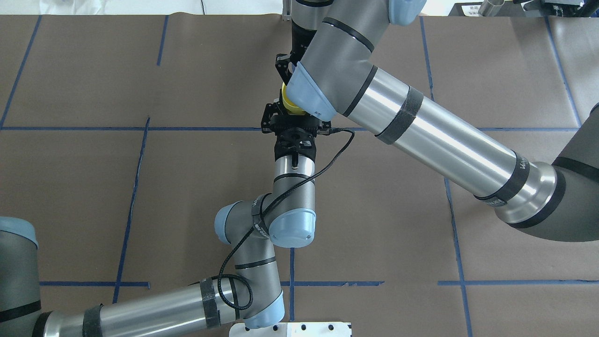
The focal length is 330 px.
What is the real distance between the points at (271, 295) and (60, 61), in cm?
95.1
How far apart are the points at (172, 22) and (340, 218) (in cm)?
79.1
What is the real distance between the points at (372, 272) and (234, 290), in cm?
35.5
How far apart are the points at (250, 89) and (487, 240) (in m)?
0.74
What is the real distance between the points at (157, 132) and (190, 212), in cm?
24.8
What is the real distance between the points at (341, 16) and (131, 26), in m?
0.90
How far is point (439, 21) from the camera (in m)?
1.03
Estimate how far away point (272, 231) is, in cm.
53.2
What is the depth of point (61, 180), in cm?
83.6
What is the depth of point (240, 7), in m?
1.20
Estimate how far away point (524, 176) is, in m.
0.41
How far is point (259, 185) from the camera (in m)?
0.84
